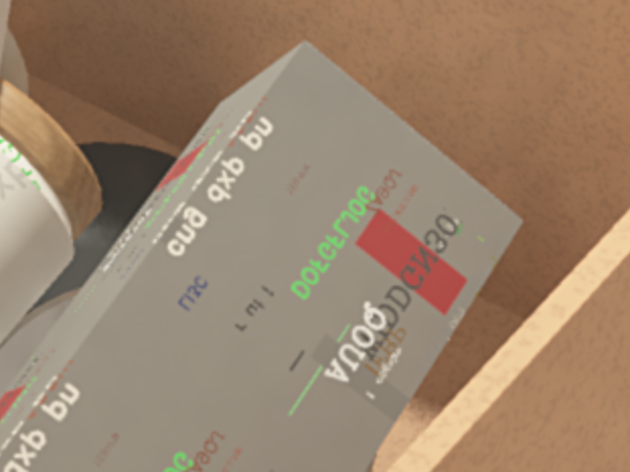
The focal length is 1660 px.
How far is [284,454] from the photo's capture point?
15.80 inches

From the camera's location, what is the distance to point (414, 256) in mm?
422

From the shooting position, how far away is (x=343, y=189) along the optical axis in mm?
417

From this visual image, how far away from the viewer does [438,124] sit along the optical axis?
0.540 metres

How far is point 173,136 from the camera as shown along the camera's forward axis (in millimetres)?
664

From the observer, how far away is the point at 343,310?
1.353 ft

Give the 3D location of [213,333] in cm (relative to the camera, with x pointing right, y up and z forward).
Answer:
(-2.4, -2.3, 40.0)

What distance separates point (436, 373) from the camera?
1.850 ft

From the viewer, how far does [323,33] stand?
0.552 m

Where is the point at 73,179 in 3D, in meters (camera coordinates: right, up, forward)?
(-0.072, 0.017, 0.503)

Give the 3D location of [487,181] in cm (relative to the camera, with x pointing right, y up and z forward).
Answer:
(5.6, 1.8, 54.1)

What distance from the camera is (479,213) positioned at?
1.411 feet
